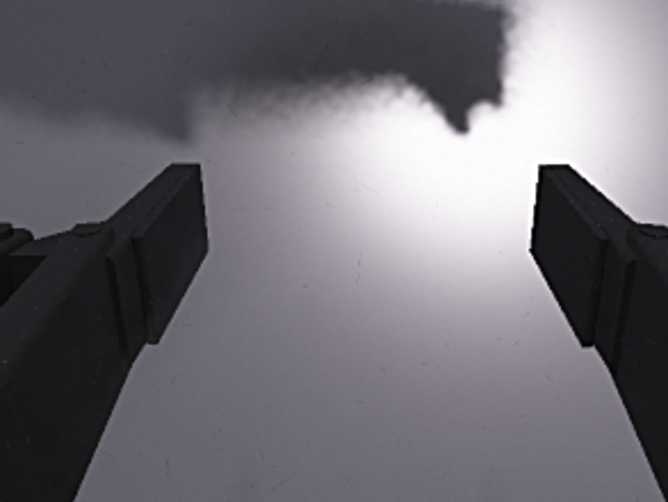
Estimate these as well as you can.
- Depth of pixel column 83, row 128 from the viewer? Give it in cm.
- That's 19.3cm.
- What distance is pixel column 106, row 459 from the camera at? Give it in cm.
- 25.3cm, roughly.
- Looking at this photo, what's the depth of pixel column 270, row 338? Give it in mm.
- Somewhere near 225mm.
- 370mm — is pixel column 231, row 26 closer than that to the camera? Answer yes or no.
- Yes
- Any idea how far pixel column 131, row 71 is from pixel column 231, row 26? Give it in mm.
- 35mm or so.
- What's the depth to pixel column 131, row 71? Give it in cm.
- Its depth is about 18.4cm.
